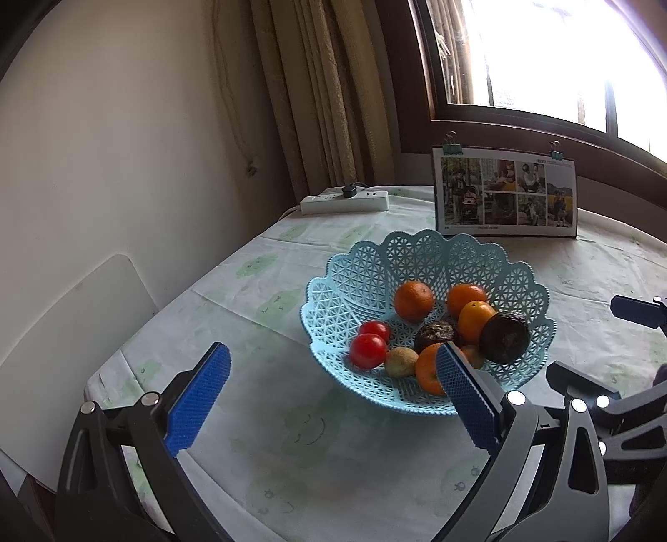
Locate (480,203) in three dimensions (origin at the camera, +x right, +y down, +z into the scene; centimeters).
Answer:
(23.6, -11.0, 34.5)

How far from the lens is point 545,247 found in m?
0.302

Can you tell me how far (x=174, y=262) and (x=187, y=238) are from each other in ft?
0.257

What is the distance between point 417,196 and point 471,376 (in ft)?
1.675

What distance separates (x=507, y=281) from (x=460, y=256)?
6.4 cm

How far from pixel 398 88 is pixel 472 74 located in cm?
35.3

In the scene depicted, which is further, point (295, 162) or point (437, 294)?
point (295, 162)

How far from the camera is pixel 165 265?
58.8 cm

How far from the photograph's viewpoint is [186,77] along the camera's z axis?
0.475 meters

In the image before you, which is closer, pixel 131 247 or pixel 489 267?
pixel 489 267

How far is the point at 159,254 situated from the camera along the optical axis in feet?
1.870

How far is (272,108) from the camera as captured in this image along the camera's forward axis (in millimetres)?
748

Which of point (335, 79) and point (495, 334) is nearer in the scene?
point (495, 334)

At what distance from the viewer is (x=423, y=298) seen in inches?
8.81

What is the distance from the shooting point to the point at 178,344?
267mm

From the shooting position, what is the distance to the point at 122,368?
234 mm

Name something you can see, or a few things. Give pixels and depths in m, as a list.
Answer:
- light blue lattice basket [367,271]: 0.277 m
- photo calendar [506,192]: 0.327 m
- small yellow-green fruit [401,362]: 0.180 m
- white power strip [345,201]: 0.511 m

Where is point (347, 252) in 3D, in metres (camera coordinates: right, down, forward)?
(0.024, -0.031, 0.378)
